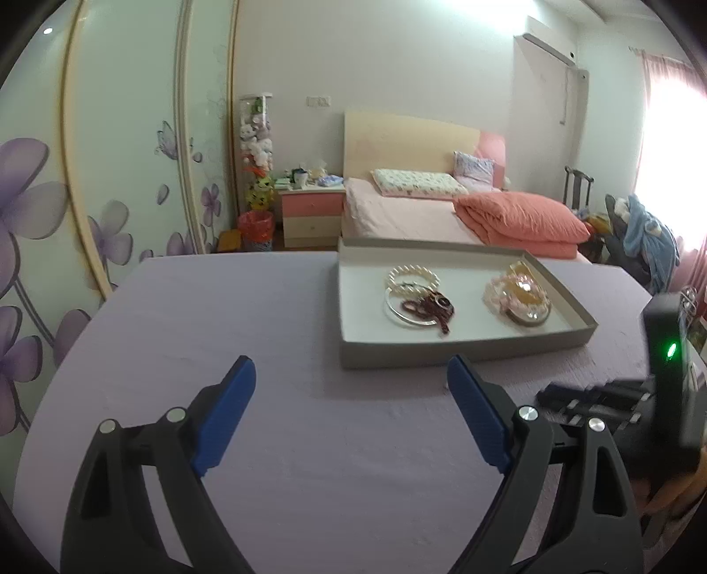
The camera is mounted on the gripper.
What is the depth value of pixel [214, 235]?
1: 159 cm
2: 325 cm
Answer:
1
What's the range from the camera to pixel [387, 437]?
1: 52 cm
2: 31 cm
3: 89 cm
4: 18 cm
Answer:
4
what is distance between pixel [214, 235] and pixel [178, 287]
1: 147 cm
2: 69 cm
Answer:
1
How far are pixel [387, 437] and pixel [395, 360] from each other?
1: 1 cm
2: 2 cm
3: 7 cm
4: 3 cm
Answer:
3
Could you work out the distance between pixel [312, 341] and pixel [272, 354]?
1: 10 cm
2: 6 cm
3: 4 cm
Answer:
3
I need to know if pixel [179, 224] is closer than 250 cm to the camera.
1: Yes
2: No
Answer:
1
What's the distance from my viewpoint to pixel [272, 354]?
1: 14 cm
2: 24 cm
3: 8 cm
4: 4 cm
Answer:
2
